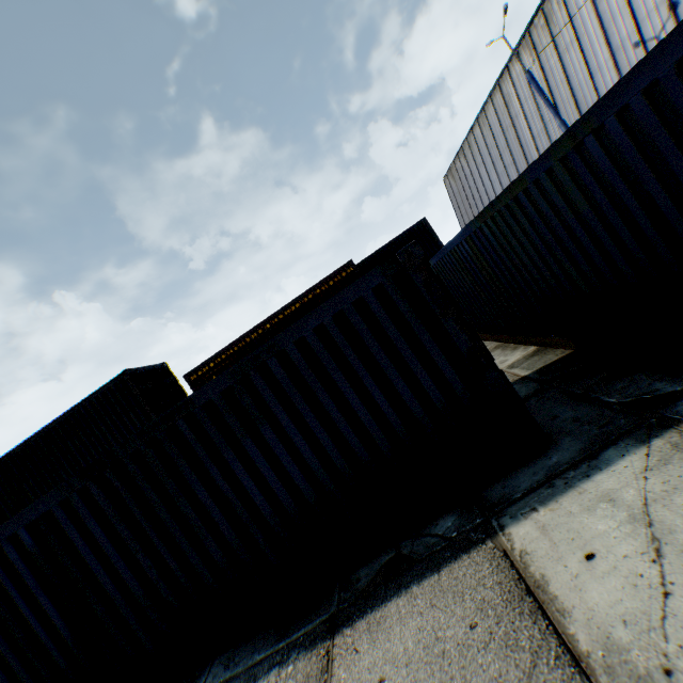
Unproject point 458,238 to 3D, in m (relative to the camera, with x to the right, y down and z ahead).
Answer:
(2.65, -2.34, 7.76)

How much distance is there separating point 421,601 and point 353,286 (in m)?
3.39

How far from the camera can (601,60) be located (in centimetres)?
1664

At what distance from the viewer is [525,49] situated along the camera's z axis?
21.0 meters

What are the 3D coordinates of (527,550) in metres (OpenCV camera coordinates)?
(1.68, 1.88, 3.07)

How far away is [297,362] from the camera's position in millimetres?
4359

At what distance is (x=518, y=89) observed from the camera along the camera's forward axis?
22906 mm

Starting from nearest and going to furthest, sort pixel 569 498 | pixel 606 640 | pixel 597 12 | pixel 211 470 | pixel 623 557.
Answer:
pixel 606 640 → pixel 623 557 → pixel 569 498 → pixel 211 470 → pixel 597 12

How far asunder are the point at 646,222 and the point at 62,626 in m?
8.68

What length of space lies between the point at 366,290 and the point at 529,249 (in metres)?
3.17

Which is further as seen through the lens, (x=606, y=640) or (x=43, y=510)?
(x=43, y=510)

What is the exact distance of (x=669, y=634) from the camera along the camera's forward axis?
2002 millimetres

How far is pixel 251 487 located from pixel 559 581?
339 cm

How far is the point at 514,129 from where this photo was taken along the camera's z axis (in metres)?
24.7

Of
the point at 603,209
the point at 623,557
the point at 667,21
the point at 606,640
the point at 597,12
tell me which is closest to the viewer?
the point at 606,640

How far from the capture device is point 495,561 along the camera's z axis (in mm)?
3168

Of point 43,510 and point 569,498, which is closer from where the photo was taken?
point 569,498

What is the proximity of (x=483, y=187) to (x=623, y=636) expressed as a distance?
118ft

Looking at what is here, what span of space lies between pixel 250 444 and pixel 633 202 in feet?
16.6

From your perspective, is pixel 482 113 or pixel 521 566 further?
pixel 482 113

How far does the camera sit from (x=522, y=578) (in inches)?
113

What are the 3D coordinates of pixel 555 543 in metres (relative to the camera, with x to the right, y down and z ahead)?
(1.86, 1.76, 2.96)

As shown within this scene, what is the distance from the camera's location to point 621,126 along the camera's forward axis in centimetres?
313
